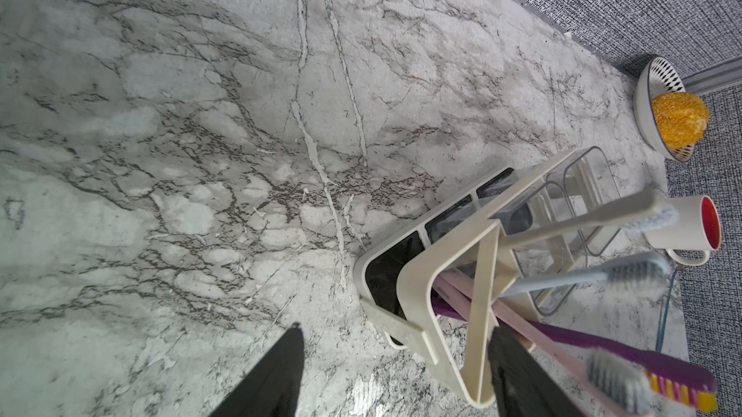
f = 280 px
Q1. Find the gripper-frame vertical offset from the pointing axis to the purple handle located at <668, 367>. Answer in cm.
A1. 5.3 down

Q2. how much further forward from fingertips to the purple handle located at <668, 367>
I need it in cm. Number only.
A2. 2.3

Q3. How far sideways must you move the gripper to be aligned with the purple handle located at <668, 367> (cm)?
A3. 13.9 right

